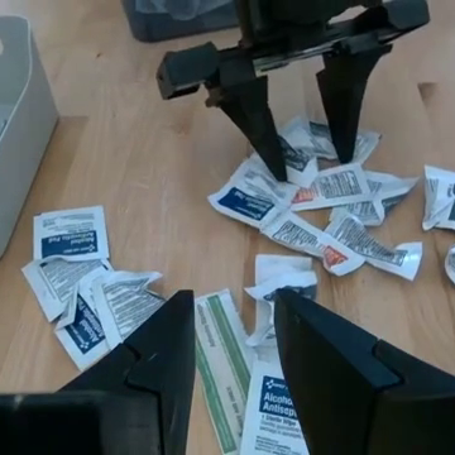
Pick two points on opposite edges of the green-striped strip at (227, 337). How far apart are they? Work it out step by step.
Physical span ≈ 5.7 cm
Edge pixels: (211, 296), (247, 388)
Span in pixels = sqrt((247 - 211)^2 + (388 - 296)^2) = 99 px
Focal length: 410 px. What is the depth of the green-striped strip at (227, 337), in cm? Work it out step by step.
Depth = focal length * physical span / span in pixels = 410 * 5.7 / 99 = 23.6 cm
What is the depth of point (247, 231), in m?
0.28
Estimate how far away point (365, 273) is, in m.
0.25
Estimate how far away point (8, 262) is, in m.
0.28
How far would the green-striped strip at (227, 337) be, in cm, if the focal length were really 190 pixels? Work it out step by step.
Depth = focal length * physical span / span in pixels = 190 * 5.7 / 99 = 10.9 cm
